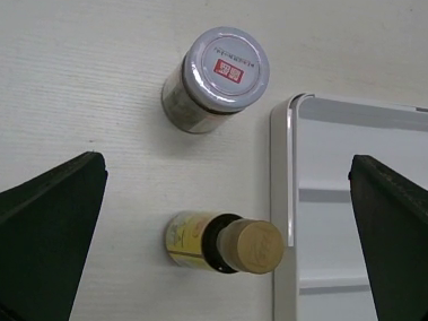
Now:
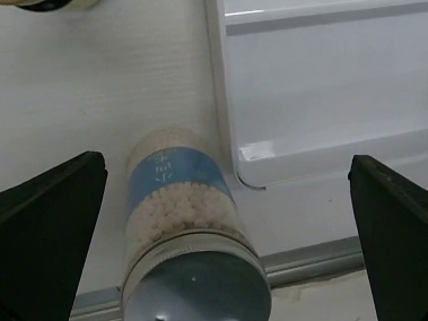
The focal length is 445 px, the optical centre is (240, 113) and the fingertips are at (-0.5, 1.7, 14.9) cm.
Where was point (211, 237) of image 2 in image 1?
out of view
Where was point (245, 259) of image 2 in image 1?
out of view
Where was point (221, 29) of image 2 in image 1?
[297, 289]
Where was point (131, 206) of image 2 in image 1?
out of view
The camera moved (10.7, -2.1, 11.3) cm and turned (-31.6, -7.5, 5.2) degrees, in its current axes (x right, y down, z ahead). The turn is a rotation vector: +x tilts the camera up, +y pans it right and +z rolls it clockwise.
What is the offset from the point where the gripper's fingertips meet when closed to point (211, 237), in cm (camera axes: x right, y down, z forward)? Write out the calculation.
Same point in image 1: out of view, so can't triangulate
Depth ≈ 17.1 cm
Right of the camera = (x - centre x) * depth / focal length = (211 - 240) * 17.1 / 445 = -1.1 cm
Down from the camera = (y - centre y) * depth / focal length = (237 - 113) * 17.1 / 445 = 4.8 cm
From the fingertips = (right, down, depth) - fingertips = (-1.1, 4.8, 17.1) - (-0.5, 1.7, 14.9) = (-0.6, 3.1, 2.2) cm
If I closed now, would that point be between the fingertips? no
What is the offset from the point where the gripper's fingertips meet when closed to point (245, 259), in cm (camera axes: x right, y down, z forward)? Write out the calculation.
Same point in image 1: out of view, so can't triangulate
Depth ≈ 16.7 cm
Right of the camera = (x - centre x) * depth / focal length = (245 - 240) * 16.7 / 445 = 0.2 cm
Down from the camera = (y - centre y) * depth / focal length = (259 - 113) * 16.7 / 445 = 5.5 cm
From the fingertips = (right, down, depth) - fingertips = (0.2, 5.5, 16.7) - (-0.5, 1.7, 14.9) = (0.7, 3.8, 1.8) cm
If I closed now, would that point be between the fingertips? no
